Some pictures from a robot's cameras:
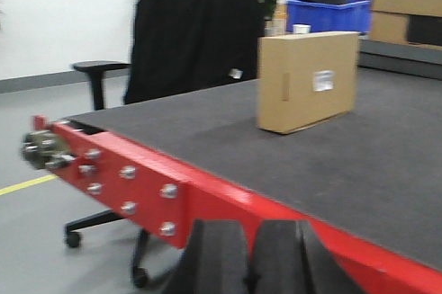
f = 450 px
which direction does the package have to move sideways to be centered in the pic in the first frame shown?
left
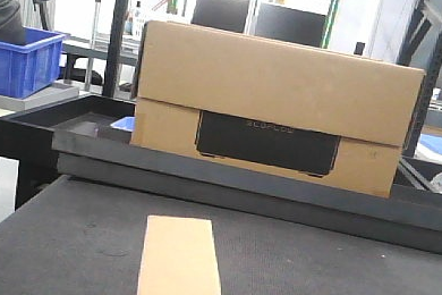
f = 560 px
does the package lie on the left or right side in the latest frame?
right
